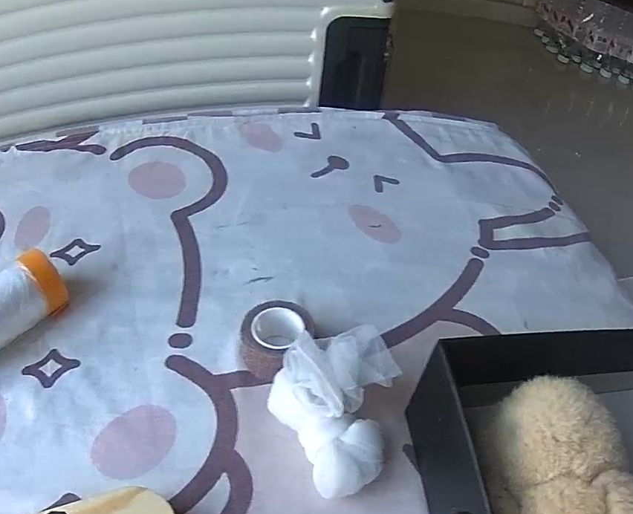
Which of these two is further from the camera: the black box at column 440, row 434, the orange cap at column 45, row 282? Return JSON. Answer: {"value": "orange cap"}
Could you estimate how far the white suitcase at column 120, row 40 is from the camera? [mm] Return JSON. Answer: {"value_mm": 431}
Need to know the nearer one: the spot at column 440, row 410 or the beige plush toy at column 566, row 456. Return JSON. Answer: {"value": "beige plush toy at column 566, row 456"}
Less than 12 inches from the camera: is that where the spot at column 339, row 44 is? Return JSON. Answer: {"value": false}
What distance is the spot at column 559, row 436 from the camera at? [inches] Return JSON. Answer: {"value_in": 8.7}
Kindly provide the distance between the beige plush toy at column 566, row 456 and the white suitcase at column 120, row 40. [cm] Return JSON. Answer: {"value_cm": 44.2}
